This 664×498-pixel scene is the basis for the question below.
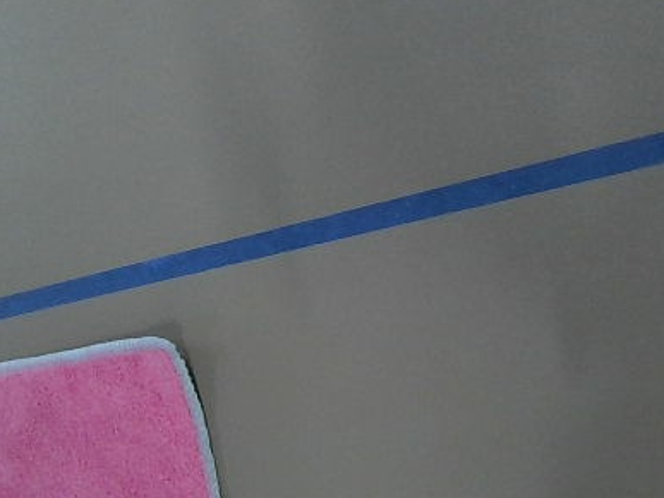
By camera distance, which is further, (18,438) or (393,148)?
(18,438)

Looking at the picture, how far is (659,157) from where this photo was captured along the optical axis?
25.9 cm

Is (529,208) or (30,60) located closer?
(529,208)

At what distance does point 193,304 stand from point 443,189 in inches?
4.72

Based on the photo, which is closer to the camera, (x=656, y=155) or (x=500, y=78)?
(x=656, y=155)

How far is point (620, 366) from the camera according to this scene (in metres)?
0.27

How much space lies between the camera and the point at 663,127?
10.18 inches

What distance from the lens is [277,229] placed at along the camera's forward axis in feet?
1.05

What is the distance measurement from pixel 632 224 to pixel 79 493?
0.883 ft

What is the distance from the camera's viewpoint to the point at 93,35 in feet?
1.17

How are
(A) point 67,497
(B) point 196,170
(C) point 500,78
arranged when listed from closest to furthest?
(C) point 500,78 → (B) point 196,170 → (A) point 67,497

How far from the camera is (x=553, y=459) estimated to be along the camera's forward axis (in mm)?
278

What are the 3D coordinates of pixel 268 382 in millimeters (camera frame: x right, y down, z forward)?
(-26, 55, 325)

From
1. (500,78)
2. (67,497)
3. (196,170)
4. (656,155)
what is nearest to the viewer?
(656,155)

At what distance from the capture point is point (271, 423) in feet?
1.07

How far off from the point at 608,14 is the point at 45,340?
0.914 feet

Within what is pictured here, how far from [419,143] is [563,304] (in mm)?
79

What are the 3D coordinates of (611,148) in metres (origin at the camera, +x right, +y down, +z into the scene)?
(0.095, -0.034, 0.266)

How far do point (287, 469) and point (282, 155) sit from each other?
12.8 centimetres

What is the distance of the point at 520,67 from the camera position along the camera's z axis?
0.912 ft

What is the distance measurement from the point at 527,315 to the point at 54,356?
0.22 meters

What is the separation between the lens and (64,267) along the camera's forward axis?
1.205 ft

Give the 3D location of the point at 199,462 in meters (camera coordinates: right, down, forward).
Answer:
(-0.056, 0.091, 0.338)
